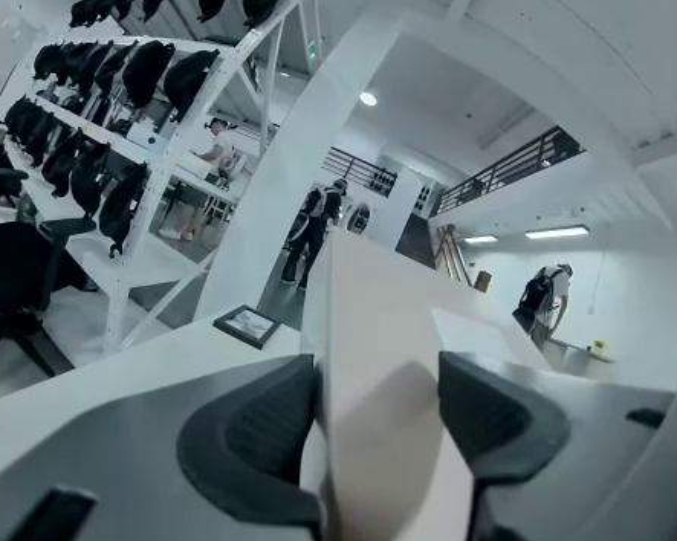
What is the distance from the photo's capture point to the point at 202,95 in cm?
56.7

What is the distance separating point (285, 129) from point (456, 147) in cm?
643.5

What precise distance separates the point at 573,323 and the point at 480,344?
379.7cm

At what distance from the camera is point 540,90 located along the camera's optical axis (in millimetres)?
1013

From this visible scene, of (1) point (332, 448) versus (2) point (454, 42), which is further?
(2) point (454, 42)

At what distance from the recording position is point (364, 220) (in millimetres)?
3611

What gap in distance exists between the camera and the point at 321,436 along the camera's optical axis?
8.0cm

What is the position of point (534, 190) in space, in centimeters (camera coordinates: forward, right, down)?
(245.7, 278.7, -110.6)

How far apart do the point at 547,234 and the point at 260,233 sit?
12.897 feet

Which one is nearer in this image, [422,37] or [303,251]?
[422,37]

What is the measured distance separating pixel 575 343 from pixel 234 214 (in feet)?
12.923

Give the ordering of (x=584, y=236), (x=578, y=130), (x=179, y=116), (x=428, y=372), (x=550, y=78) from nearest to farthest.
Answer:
(x=428, y=372) < (x=179, y=116) < (x=550, y=78) < (x=578, y=130) < (x=584, y=236)

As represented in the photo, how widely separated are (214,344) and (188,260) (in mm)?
1063

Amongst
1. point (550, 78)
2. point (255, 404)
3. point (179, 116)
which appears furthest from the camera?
point (550, 78)

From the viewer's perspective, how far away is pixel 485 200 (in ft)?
12.079

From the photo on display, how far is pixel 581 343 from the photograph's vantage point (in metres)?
1.989

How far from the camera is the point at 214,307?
3.647 ft

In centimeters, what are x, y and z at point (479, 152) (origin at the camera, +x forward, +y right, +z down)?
(537.1, 404.5, -343.3)

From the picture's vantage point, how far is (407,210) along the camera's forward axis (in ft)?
10.463

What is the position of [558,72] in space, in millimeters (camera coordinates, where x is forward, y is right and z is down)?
(876, 1638, -1495)

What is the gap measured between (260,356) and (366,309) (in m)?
0.413

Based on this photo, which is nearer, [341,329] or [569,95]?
[341,329]

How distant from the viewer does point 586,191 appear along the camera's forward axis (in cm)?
172.8
